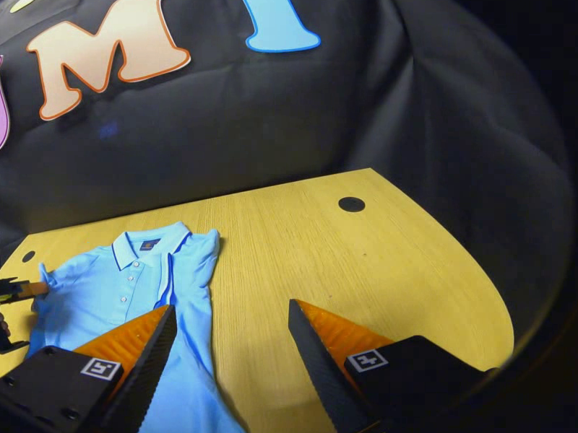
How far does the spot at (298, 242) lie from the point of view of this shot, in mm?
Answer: About 385 mm
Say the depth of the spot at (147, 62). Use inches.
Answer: About 10.9 in
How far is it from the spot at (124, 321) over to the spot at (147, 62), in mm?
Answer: About 514 mm
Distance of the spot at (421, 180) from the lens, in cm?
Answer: About 73.7 cm
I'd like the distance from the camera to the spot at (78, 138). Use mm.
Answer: About 302 mm
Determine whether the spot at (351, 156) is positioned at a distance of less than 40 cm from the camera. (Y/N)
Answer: N
